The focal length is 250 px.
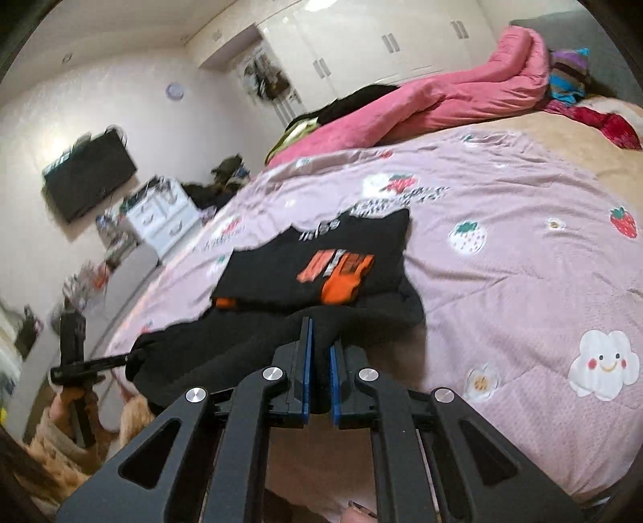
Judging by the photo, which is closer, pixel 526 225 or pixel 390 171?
pixel 526 225

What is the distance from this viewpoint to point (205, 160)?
2333mm

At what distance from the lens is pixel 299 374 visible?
7.8cm

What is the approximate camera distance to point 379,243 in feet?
1.216

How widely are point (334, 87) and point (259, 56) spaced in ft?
4.319

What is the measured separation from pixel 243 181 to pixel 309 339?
2.563 m

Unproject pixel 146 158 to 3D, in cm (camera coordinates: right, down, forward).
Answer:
(-158.0, -96.7, 169.3)

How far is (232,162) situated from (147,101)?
4.057ft

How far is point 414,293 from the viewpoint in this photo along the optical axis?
26.9cm

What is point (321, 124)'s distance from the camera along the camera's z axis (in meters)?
1.139

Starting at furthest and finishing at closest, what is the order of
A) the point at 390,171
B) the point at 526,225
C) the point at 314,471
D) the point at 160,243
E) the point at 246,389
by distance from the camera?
the point at 160,243, the point at 390,171, the point at 526,225, the point at 314,471, the point at 246,389

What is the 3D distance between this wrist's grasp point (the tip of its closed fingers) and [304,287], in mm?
235

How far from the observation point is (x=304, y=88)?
2.243 meters

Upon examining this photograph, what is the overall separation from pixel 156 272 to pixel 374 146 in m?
1.507

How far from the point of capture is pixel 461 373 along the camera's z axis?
0.544ft

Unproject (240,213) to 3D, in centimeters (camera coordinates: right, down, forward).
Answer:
(-29.9, -19.6, 89.2)

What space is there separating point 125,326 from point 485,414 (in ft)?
3.198

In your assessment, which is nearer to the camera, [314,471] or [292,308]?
[314,471]

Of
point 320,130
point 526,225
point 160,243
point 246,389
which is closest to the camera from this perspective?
point 246,389

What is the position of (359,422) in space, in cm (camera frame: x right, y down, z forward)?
(1.2, 4.7, 6.3)

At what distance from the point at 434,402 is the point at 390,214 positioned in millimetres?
382

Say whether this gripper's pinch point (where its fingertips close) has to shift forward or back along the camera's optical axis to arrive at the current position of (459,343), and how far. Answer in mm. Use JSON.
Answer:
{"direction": "forward", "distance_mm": 63}

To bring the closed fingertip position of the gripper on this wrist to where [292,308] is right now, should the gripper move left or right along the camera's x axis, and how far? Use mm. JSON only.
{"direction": "left", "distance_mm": 40}

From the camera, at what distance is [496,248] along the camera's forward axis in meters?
0.267

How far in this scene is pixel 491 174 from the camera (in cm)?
38.9

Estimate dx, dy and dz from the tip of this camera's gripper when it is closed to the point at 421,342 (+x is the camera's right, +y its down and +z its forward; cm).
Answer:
(10.0, 4.0, 9.2)

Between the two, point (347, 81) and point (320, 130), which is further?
point (347, 81)
